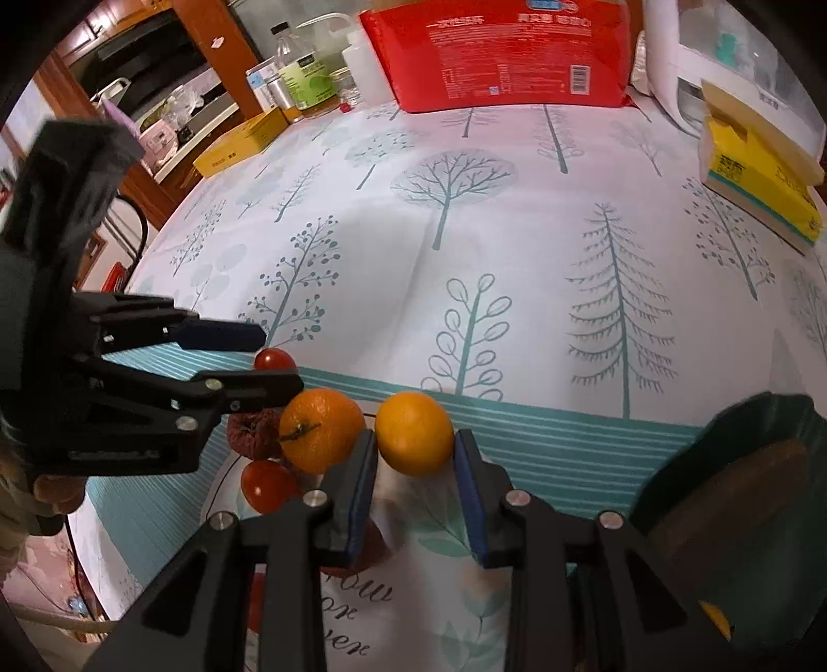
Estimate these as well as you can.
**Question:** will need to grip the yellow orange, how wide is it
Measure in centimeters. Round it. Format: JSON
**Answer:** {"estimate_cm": 3}

